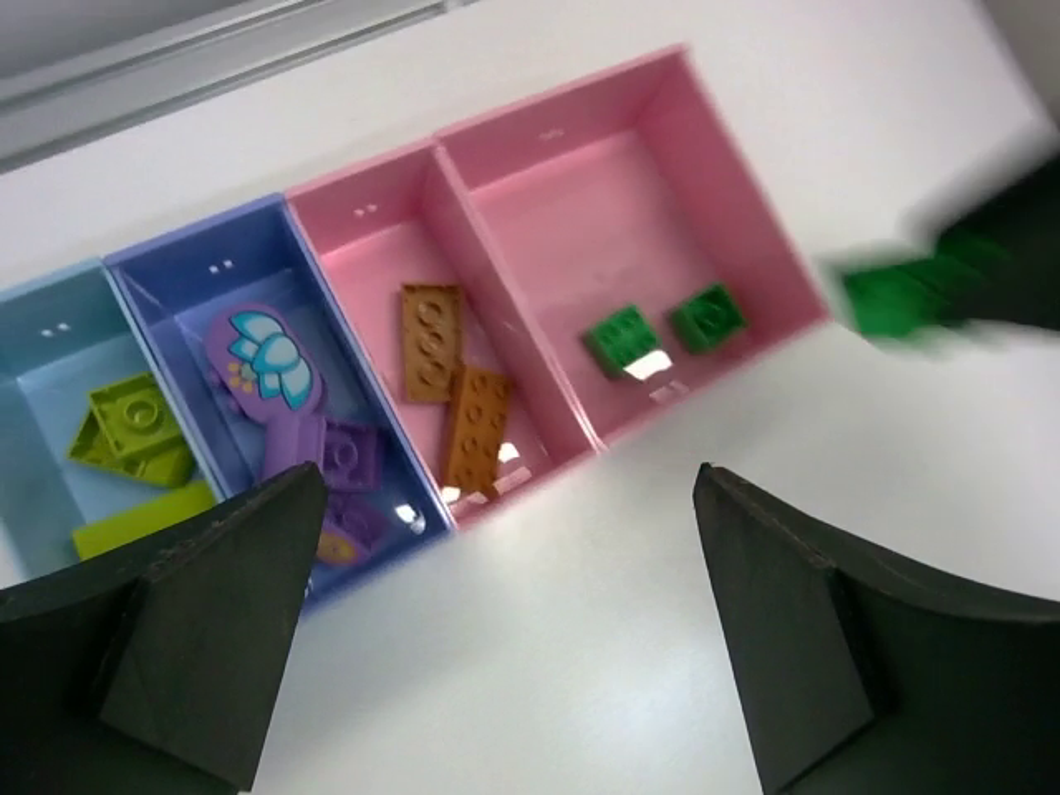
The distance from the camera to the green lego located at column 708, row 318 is 0.38 m.
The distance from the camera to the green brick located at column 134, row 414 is 0.28 m.
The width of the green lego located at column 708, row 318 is 0.04 m.
